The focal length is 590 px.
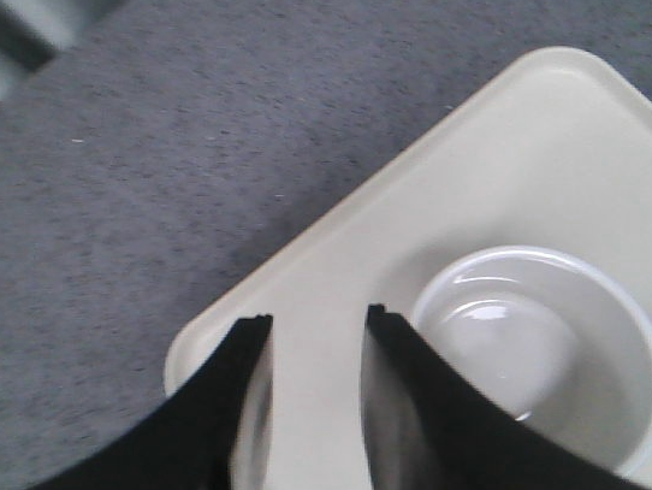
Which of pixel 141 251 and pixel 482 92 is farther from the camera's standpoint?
pixel 141 251

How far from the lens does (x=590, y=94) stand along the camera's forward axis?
32.8 centimetres

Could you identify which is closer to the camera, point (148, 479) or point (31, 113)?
point (148, 479)

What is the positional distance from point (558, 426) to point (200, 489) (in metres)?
0.267

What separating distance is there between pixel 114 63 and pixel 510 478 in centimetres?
38.4

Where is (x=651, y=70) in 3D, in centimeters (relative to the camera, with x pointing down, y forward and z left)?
(-9.7, 33.0, -18.1)

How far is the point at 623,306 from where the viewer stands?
0.251 metres

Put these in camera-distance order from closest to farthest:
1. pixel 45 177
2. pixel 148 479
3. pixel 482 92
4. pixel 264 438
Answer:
pixel 148 479 → pixel 264 438 → pixel 482 92 → pixel 45 177

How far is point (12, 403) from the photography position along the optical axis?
1.133ft

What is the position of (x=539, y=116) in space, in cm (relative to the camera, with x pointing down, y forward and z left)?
(-7.2, 33.0, -11.9)

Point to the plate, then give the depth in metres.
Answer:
(528, 148), 0.328 metres

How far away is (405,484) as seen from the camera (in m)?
0.086

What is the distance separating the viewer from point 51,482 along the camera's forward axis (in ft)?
0.209

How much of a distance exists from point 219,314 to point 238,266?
30mm

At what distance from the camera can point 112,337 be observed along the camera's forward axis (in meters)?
0.344

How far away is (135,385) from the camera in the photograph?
33.6 centimetres

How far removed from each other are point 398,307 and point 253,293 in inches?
3.18

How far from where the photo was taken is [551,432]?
0.289 meters
